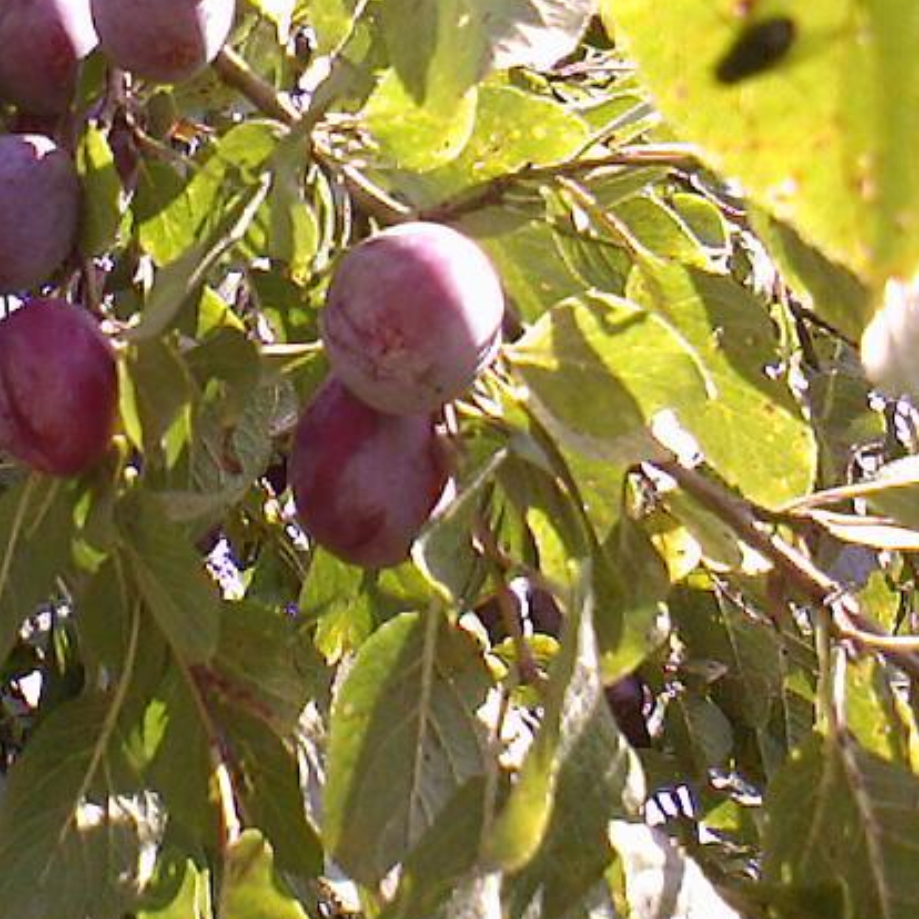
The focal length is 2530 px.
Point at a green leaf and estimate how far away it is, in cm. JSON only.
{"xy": [402, 740], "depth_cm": 57.5}
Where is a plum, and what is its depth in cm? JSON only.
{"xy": [413, 318], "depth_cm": 52.7}
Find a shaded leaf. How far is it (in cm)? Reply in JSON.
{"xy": [69, 831], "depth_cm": 59.9}
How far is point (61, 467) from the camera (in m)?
0.57
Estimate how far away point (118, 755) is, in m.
0.60
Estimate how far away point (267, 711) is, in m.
0.60
